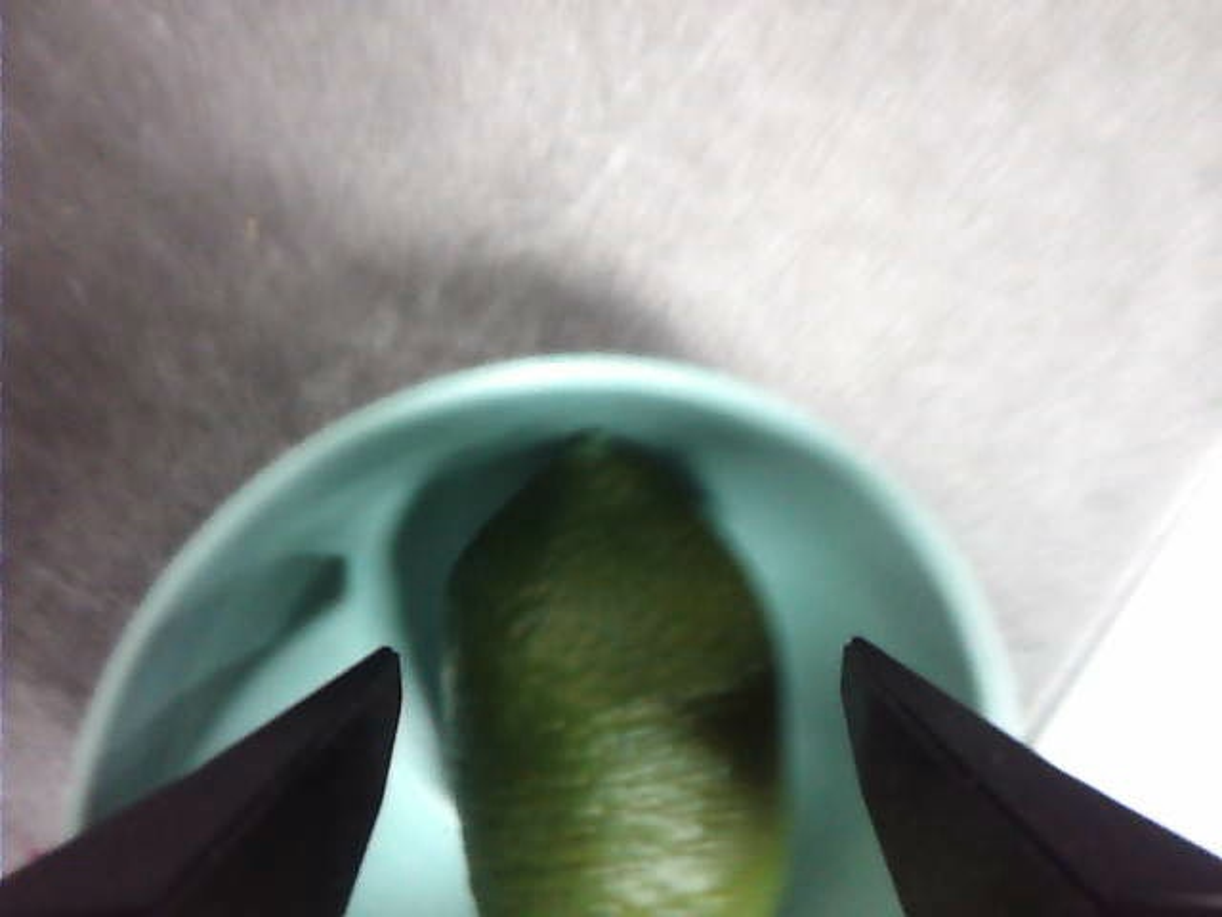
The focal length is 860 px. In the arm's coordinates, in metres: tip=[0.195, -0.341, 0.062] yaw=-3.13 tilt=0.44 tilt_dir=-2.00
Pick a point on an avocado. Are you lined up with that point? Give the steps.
Avocado: at (611, 709)
Going straight down, the gripper lands at: (632, 668)
Offset right in the image ≈ -0.005 m
Offset up in the image ≈ -0.004 m
Image right, in the arm's axes = (cos(yaw), sin(yaw)) = (cos(-3.13), sin(-3.13)) = (-1.000, -0.012)
Image up, in the arm's axes = (-sin(yaw), cos(yaw)) = (0.012, -1.000)
Move = offset right · image right + offset up · image up = -0.005 · (-1.000, -0.012) + (-0.004) · (0.012, -1.000) = (0.005, 0.004) m
New position = tip + move = (0.195, -0.341) + (0.005, 0.004) = (0.200, -0.337) m
Distance to move = √(0.005² + 0.004²) = 0.006 m
Lined up (within 0.02 m)? 0.006 < 0.02, so yes
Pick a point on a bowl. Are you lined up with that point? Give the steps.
Bowl: at (860, 497)
Going straight down, the gripper lands at: (632, 668)
Offset right in the image ≈ 0.033 m
Offset up in the image ≈ 0.024 m
Image right, in the arm's axes = (cos(yaw), sin(yaw)) = (cos(-3.13), sin(-3.13)) = (-1.000, -0.012)
Image up, in the arm's axes = (-sin(yaw), cos(yaw)) = (0.012, -1.000)
Move = offset right · image right + offset up · image up = 0.033 · (-1.000, -0.012) + 0.024 · (0.012, -1.000) = (-0.033, -0.024) m
New position = tip + move = (0.195, -0.341) + (-0.033, -0.024) = (0.162, -0.365) m
Distance to move = √((-0.033)² + (-0.024)²) = 0.041 m
Lined up (within 0.02 m)? 0.041 ≥ 0.02, so no
